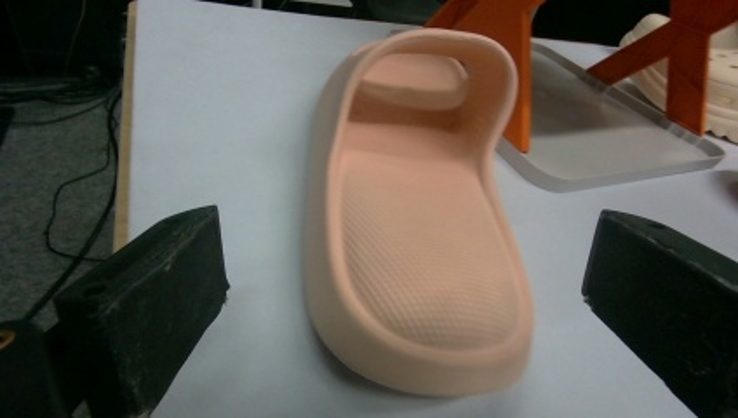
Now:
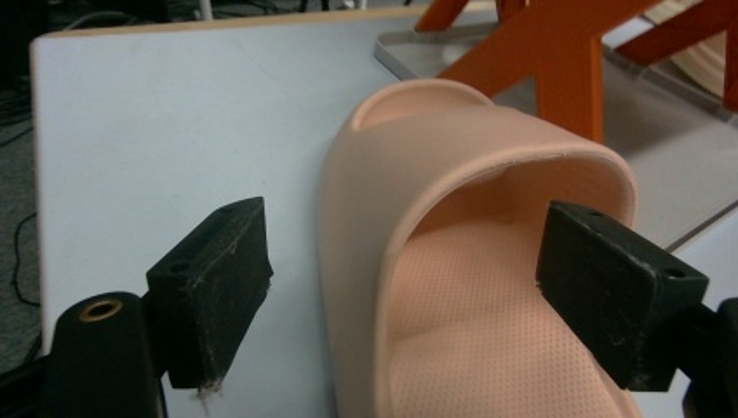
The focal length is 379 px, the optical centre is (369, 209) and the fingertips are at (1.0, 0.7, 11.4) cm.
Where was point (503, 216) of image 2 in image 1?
[450, 128]
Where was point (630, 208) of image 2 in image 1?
[508, 97]
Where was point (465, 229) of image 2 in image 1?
[417, 130]
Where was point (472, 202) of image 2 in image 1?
[427, 116]
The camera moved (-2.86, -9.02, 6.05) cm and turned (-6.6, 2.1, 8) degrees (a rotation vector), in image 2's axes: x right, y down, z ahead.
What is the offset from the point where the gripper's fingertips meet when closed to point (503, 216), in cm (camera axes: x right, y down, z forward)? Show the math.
Match in image 1: (450, 128)
Lens distortion: small
Without the rotation = (450, 128) rotated by (6.6, -2.1, -8) degrees = (423, 72)
Disparity in y = 72 − 216 = -144 px
Pixels from centre = 72 − 209 = -137 px
Depth = (focal length × move down − pixels from centre × move ahead) ÷ disparity = (379 × (-9.02) − (-137) × 6.05) ÷ (-144) = (-3418.58 − (-828.85)) ÷ (-144) = -2589.73 ÷ (-144) = 18.0 cm
Right of the camera = (x − centre x) × depth ÷ focal length = (503 − 369) × 18.0 ÷ 379 = 6.4 cm
Down from the camera = (y − centre y) × depth ÷ focal length = (216 − 209) × 18.0 ÷ 379 = 0.3 cm
From the fingertips = (right, down, depth) − fingertips = (6.4, 0.3, 18.0) − (1.0, 0.7, 11.4) = (5.4, -0.4, 6.6) cm
Between the fingers? no
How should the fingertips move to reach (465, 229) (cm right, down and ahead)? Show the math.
Match in image 1: (417, 130)
Lens distortion: small
Without the rotation = (417, 130) rotated by (6.6, -2.1, -8) degrees = (389, 78)
Disparity in y = 78 − 229 = -151 px
Pixels from centre = 78 − 209 = -131 px
Depth = (focal length × move down − pixels from centre × move ahead) ÷ disparity = (379 × (-9.02) − (-131) × 6.05) ÷ (-151) = (-3418.58 − (-792.55)) ÷ (-151) = -2626.03 ÷ (-151) = 17.4 cm
Right of the camera = (x − centre x) × depth ÷ focal length = (465 − 369) × 17.4 ÷ 379 = 4.4 cm
Down from the camera = (y − centre y) × depth ÷ focal length = (229 − 209) × 17.4 ÷ 379 = 0.9 cm
From the fingertips = (right, down, depth) − fingertips = (4.4, 0.9, 17.4) − (1.0, 0.7, 11.4) = (3.4, 0.2, 6.0) cm
Between the fingers? no
